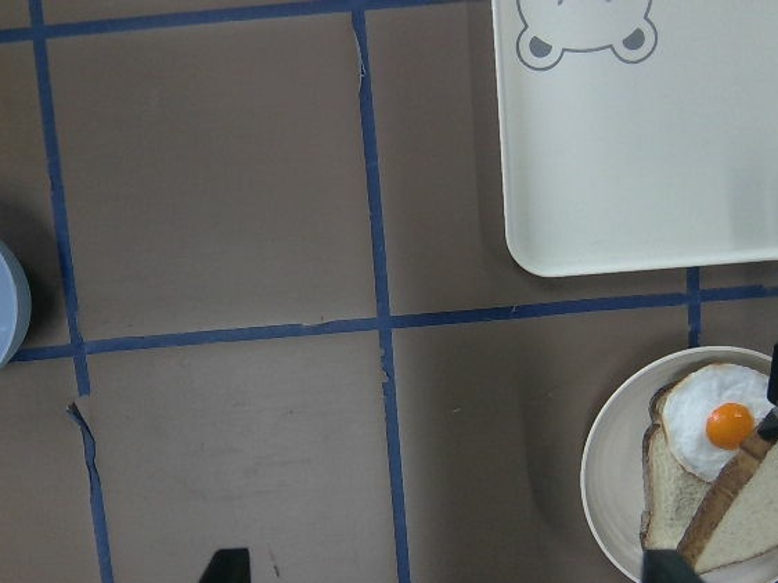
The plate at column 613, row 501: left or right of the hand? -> Right, that's it.
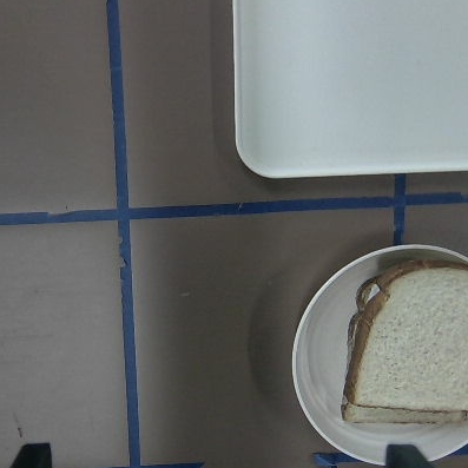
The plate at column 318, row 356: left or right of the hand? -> Right, that's it.
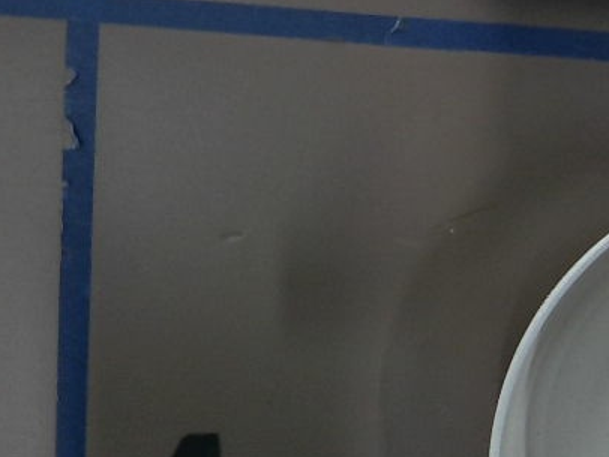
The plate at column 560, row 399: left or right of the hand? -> Right, that's it.
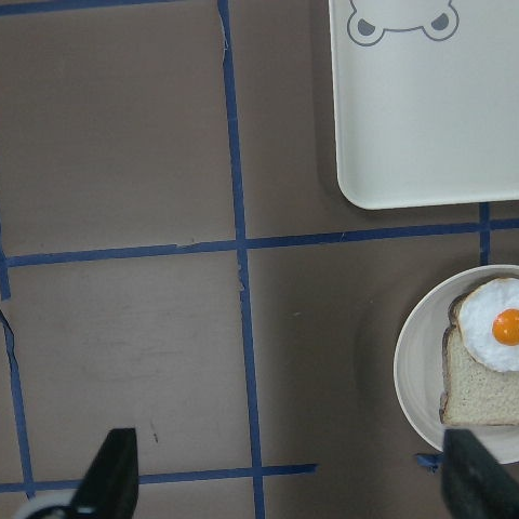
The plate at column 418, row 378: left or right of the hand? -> Right, that's it.
